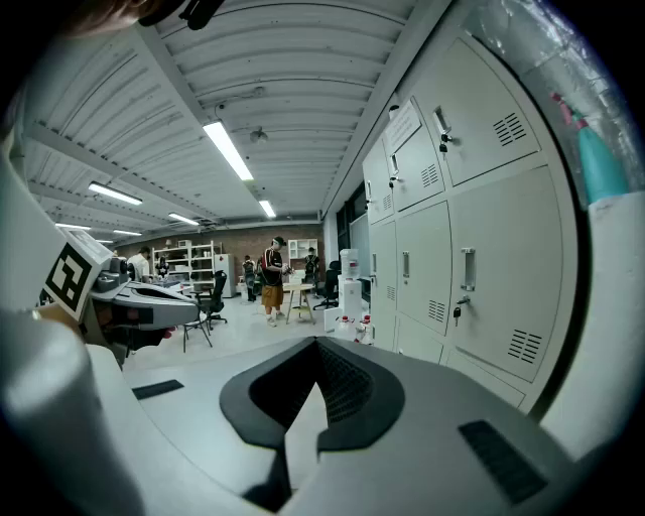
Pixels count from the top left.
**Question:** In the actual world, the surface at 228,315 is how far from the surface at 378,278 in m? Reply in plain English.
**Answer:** The real-world distance between the surface at 228,315 and the surface at 378,278 is approximately 3.60 m.

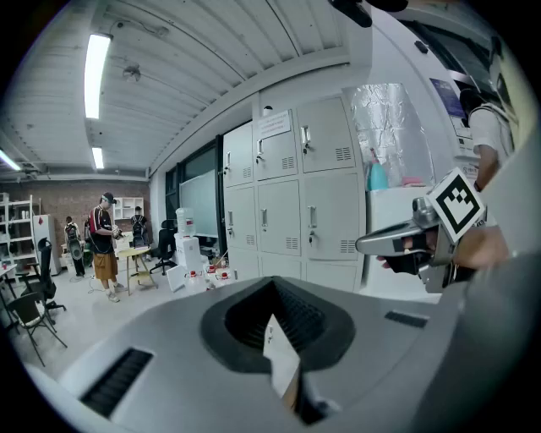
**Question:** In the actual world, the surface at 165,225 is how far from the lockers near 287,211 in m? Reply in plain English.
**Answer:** The real-world distance between the surface at 165,225 and the lockers near 287,211 is approximately 2.71 m.

